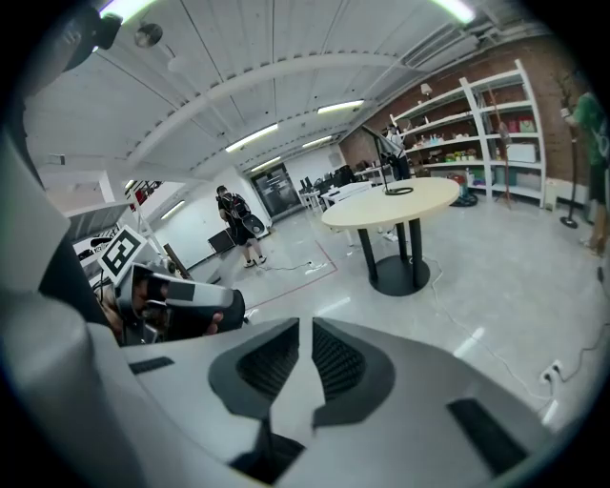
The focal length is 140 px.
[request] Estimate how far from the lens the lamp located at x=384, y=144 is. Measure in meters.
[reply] 0.704 meters
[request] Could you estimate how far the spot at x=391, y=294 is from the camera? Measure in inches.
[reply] 39.9 inches
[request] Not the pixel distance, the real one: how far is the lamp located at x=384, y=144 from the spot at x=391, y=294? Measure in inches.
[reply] 42.4 inches
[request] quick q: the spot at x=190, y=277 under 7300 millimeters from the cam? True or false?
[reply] true
